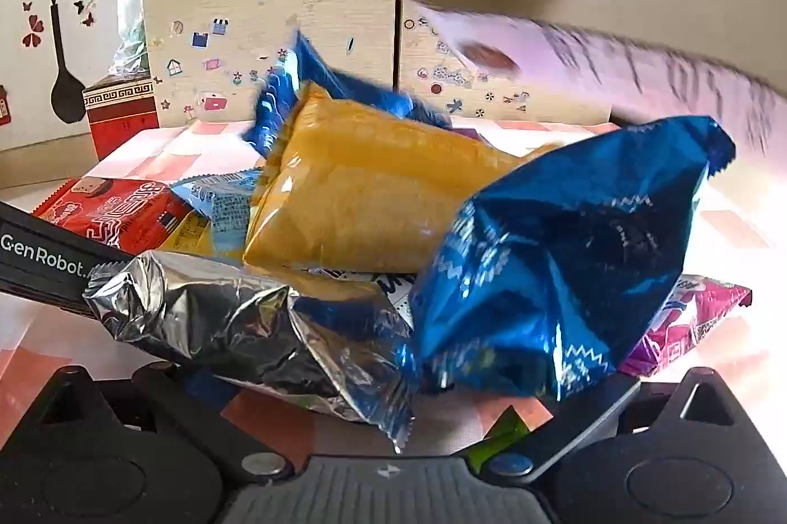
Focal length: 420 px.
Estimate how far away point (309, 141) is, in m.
0.138
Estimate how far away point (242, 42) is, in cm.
36.4
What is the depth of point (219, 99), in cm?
39.7
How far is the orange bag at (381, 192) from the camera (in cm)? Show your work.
Physical size ≈ 5.7 cm
Opposite edges: (355, 271), (407, 119)
Size in the image = sqrt((407 - 355)^2 + (271 - 119)^2) = 161 px
Distance from the camera = focal length * physical size / size in the image = 420 * 5.7 / 161 = 14.9 cm
